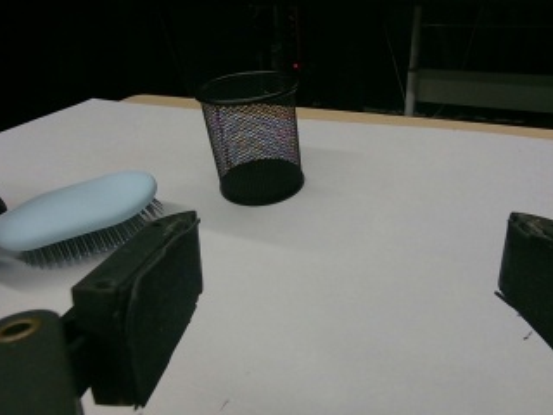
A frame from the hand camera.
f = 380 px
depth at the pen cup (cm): 31.6
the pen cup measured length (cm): 12.3
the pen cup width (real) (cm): 7.4
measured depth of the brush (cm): 27.6
